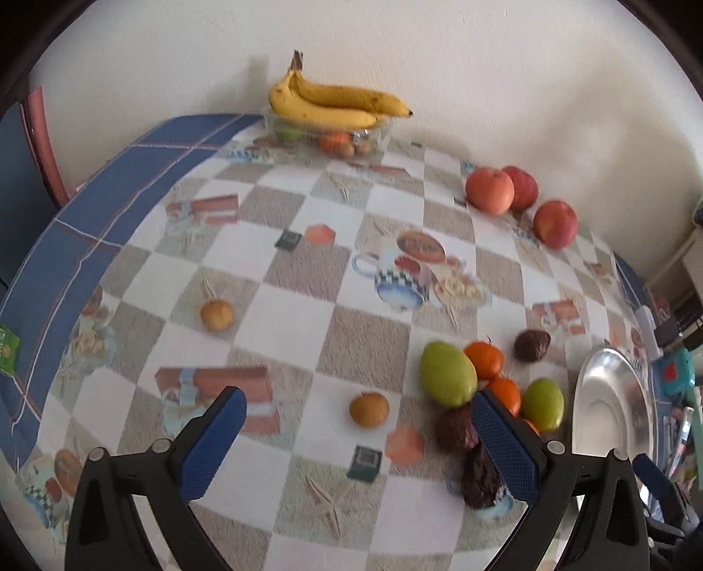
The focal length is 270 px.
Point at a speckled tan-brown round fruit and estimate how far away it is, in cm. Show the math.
Position in the image: (369, 409)
Opposite edges: (349, 410), (389, 410)
Span in pixels = 389 - 349 = 40 px
Physical span ≈ 2.6 cm
Depth = focal length × physical span / span in pixels = 270 × 2.6 / 40 = 17.6 cm
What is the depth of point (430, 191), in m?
0.336
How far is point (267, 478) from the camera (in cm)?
14.6
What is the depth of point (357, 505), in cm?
14.6
